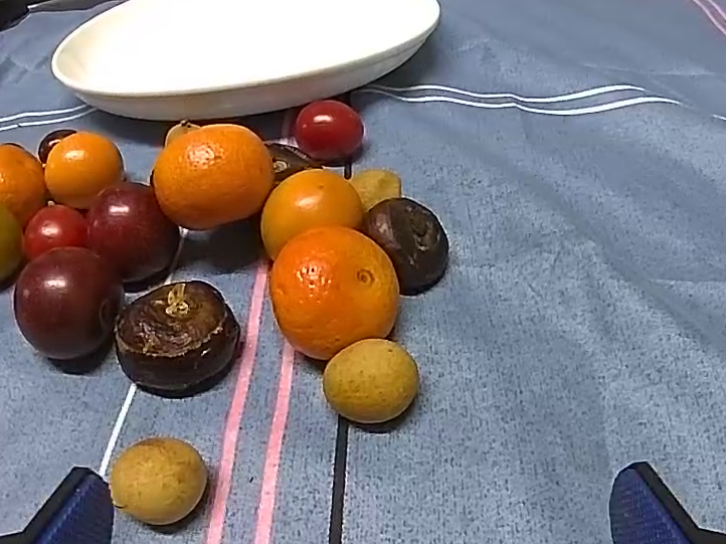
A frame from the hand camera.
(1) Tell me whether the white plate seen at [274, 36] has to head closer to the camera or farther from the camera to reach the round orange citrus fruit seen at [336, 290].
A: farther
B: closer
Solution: B
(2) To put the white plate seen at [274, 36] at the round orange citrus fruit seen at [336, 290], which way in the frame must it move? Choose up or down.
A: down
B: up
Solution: A
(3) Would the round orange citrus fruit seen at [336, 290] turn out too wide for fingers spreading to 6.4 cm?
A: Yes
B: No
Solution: B
